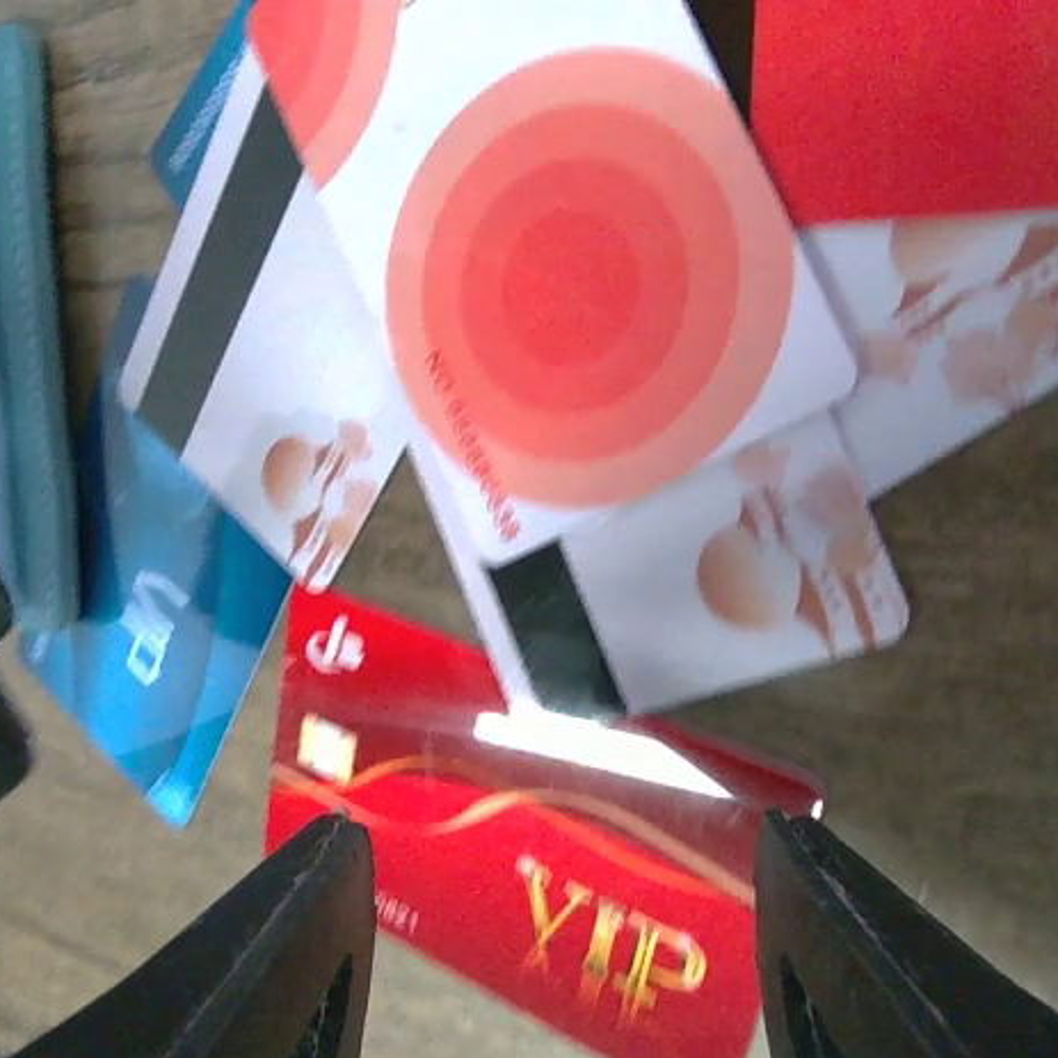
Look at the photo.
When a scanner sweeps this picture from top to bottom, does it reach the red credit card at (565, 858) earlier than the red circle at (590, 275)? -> no
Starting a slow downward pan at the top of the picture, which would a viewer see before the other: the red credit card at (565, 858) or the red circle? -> the red circle
